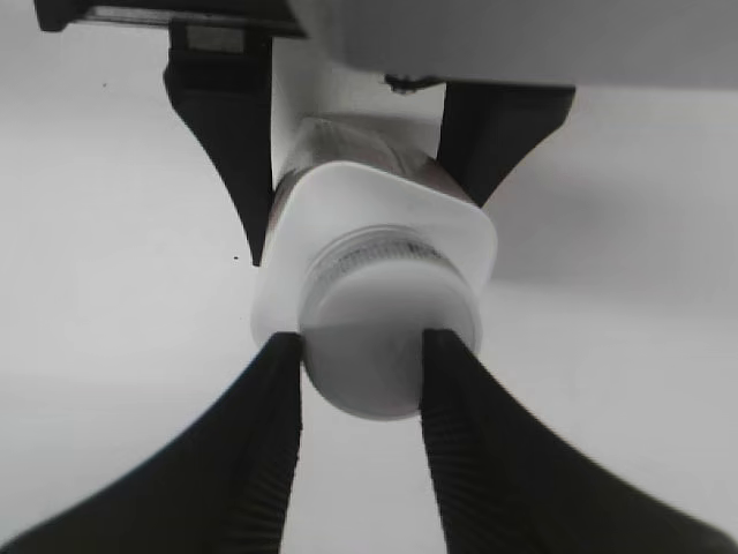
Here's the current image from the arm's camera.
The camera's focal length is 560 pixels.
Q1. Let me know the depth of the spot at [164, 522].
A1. Estimated at 6.1 cm.

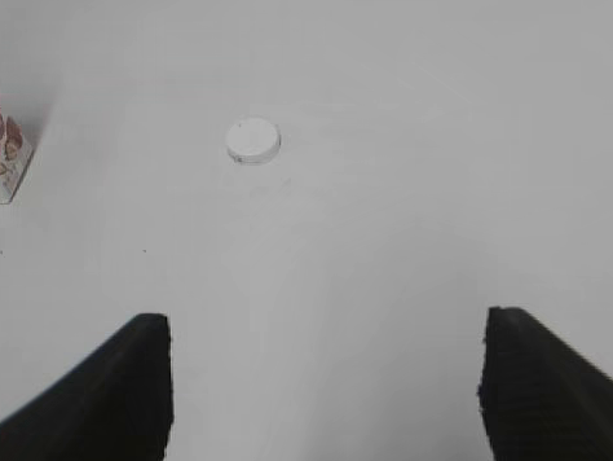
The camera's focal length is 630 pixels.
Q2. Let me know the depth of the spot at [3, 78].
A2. Estimated at 50.7 cm.

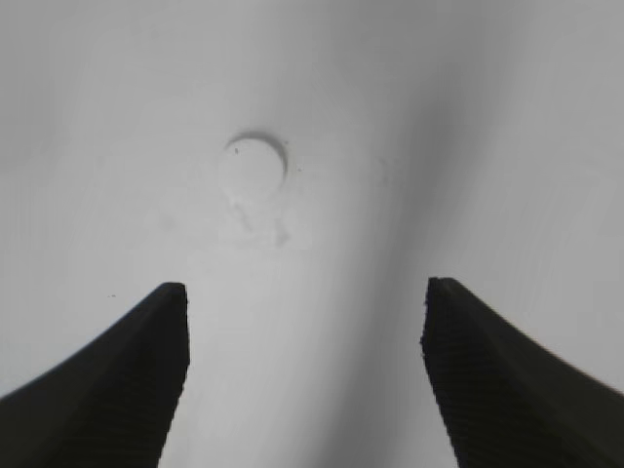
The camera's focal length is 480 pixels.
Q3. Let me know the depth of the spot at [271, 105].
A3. Estimated at 26.7 cm.

